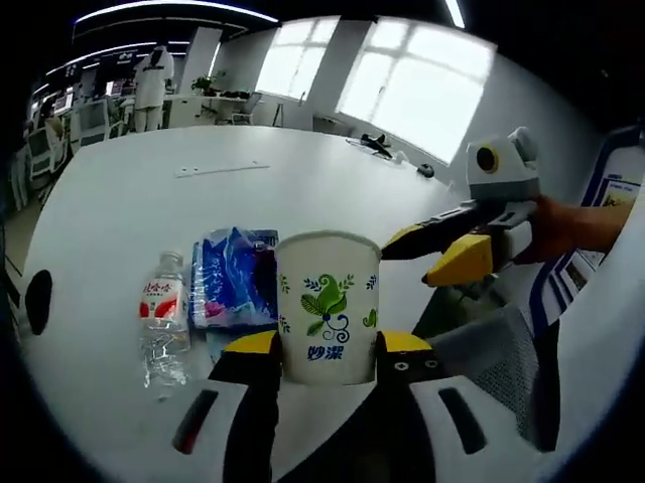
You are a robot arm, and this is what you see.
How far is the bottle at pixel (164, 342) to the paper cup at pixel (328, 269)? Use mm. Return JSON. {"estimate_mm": 164}
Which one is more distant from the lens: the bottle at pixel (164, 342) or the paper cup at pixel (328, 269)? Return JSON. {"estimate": "bottle"}
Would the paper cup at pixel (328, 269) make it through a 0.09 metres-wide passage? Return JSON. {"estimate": true}
